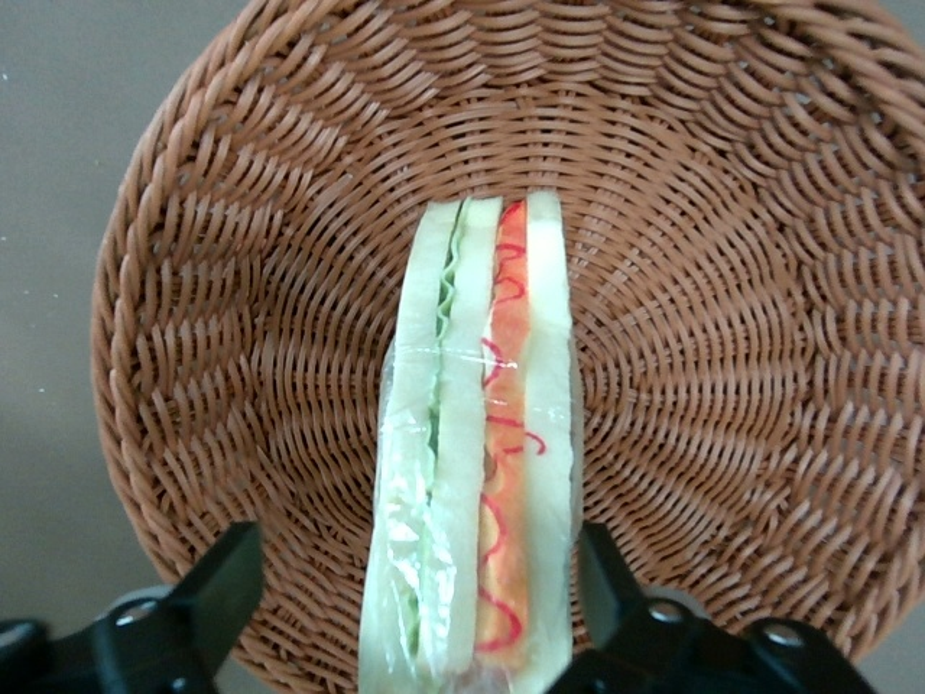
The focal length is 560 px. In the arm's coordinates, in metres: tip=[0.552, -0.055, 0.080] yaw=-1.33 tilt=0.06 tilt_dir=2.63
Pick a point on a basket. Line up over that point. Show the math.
Basket: at (231, 288)
Spot straight below the gripper: (424, 534)
Error right in the image ~ -0.076 m
Error up in the image ~ 0.067 m
Image right, in the arm's axes = (cos(yaw), sin(yaw)) = (cos(-1.33), sin(-1.33)) = (0.238, -0.971)
Image up, in the arm's axes = (-sin(yaw), cos(yaw)) = (0.971, 0.238)
Move = error right * image right + error up * image up = -0.076 * (0.238, -0.971) + 0.067 * (0.971, 0.238) = (0.047, 0.090) m
Goal = tip + move = (0.552, -0.055) + (0.047, 0.090) = (0.599, 0.035) m
Length of the move = sqrt(0.047**2 + 0.090**2) = 0.102 m
Lined up to begin with (within 0.02 m)? 0.102 >= 0.02, so no
